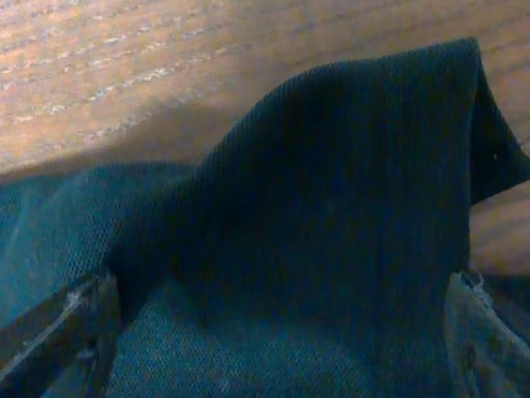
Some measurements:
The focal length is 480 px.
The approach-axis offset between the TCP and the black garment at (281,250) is 2 cm.
